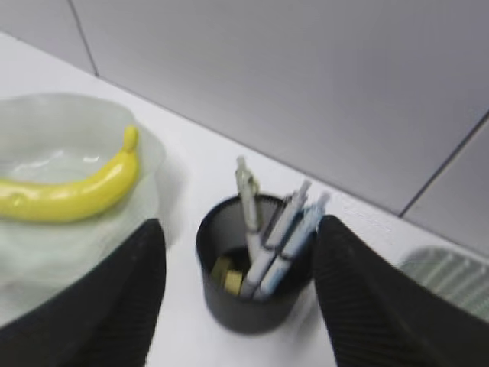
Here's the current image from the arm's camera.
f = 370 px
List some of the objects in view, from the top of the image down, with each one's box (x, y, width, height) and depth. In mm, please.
translucent white bowl: [0, 94, 164, 230]; 376 mm
yellow banana: [0, 126, 139, 96]; 306 mm
gray marker: [240, 180, 71, 118]; 257 mm
light blue marker: [254, 193, 75, 107]; 249 mm
black cup: [196, 195, 117, 139]; 288 mm
translucent white bowl: [400, 247, 89, 76]; 262 mm
yellow block: [224, 270, 19, 26]; 290 mm

